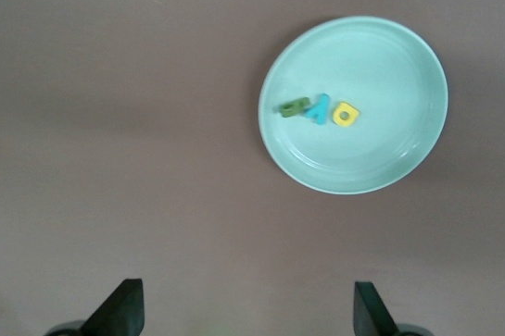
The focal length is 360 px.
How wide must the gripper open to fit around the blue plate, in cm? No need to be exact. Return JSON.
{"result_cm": 20}
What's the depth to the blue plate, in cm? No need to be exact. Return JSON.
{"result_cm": 38}
